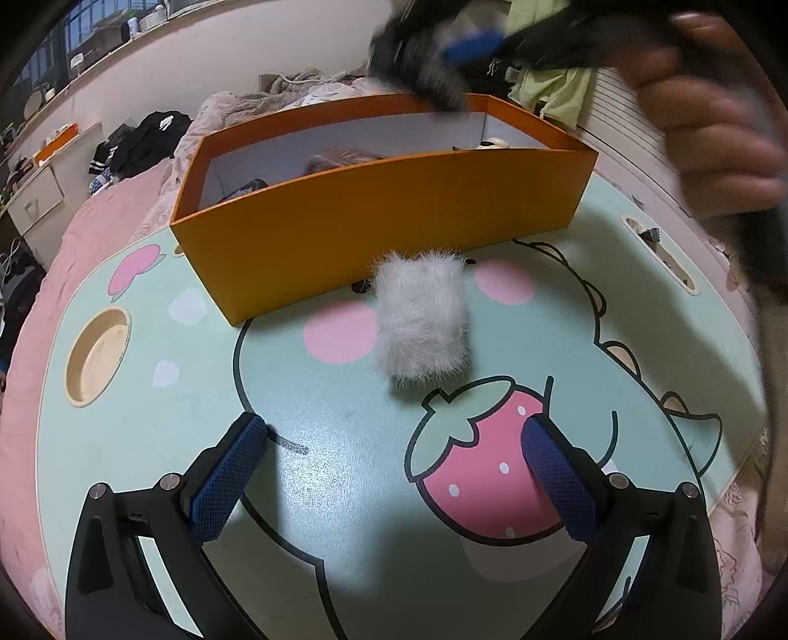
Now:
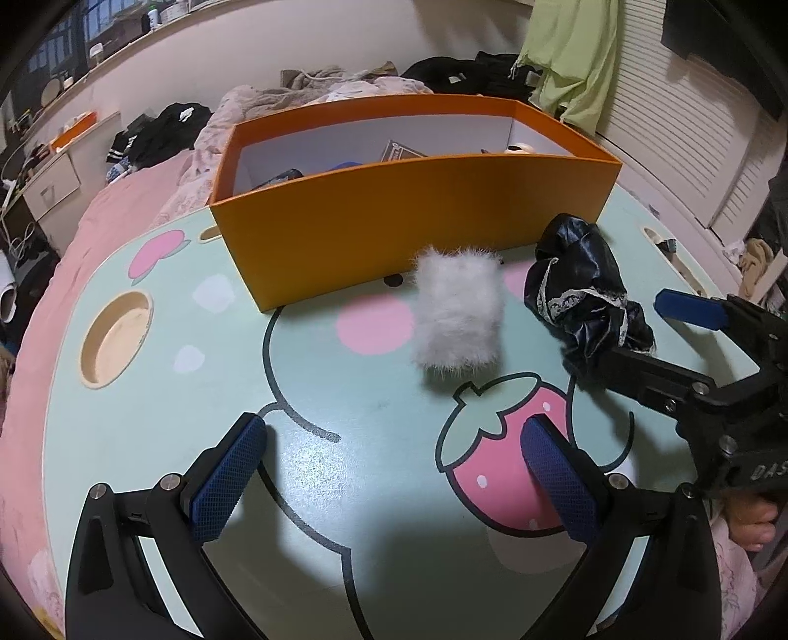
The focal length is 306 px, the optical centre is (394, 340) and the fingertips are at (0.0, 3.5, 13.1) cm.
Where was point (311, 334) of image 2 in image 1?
[279, 345]
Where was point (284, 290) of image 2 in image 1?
[252, 302]
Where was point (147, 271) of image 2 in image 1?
[125, 287]
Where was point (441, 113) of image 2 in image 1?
[414, 113]
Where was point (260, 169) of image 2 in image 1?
[231, 179]
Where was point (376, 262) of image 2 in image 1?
[343, 268]
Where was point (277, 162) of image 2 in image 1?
[249, 171]
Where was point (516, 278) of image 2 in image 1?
[488, 277]
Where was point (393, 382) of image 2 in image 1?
[360, 391]
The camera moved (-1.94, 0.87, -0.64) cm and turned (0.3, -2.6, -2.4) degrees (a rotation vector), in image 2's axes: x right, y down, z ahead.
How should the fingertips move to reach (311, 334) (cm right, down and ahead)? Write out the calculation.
Match in image 1: (279, 345)
Lens distortion: too large to triangulate
Estimated depth ≈ 14.6 cm
Right of the camera = (x − centre x) × depth / focal length = (311 − 394) × 14.6 / 306 = -4.0 cm
Down from the camera = (y − centre y) × depth / focal length = (334 − 340) × 14.6 / 306 = -0.3 cm
From the fingertips = (right, down, depth) − fingertips = (-4.0, -0.3, 14.6) − (0.0, 3.5, 13.1) = (-4.0, -3.8, 1.5) cm
If I closed now, would that point be between the fingertips? no
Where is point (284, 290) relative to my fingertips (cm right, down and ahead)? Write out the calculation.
Match in image 1: (252, 302)
Lens distortion: too large to triangulate
Estimated depth ≈ 14.7 cm
Right of the camera ≈ -5.5 cm
Down from the camera ≈ -2.5 cm
From the fingertips = (right, down, depth) − fingertips = (-5.5, -2.5, 14.7) − (0.0, 3.5, 13.1) = (-5.5, -6.0, 1.6) cm
If I closed now, would that point be between the fingertips? no
